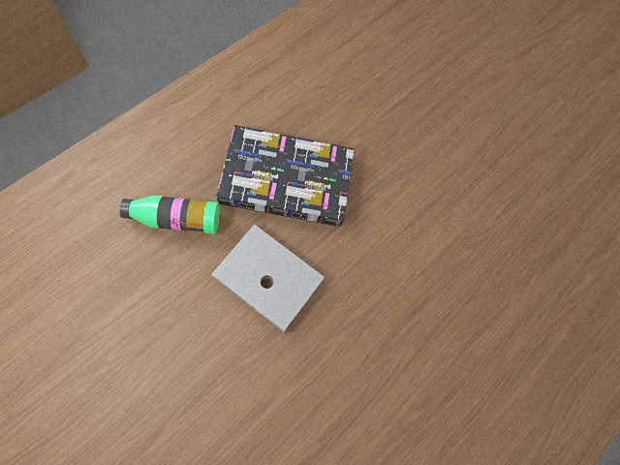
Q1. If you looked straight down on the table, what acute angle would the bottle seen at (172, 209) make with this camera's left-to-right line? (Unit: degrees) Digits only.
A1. 5

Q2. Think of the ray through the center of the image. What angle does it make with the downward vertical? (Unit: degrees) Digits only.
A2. 19

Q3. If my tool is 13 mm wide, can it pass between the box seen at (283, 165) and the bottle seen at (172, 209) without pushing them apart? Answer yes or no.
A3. No

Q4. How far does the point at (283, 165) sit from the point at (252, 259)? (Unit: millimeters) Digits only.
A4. 161

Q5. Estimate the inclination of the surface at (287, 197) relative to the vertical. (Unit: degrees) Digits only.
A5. 90

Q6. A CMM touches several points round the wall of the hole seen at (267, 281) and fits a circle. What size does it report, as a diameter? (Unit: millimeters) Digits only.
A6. 20

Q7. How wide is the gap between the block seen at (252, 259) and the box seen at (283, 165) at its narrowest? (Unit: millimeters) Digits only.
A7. 31

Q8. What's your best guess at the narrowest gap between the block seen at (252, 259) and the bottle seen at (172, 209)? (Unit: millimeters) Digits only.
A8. 38

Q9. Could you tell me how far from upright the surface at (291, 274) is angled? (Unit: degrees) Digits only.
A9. 90

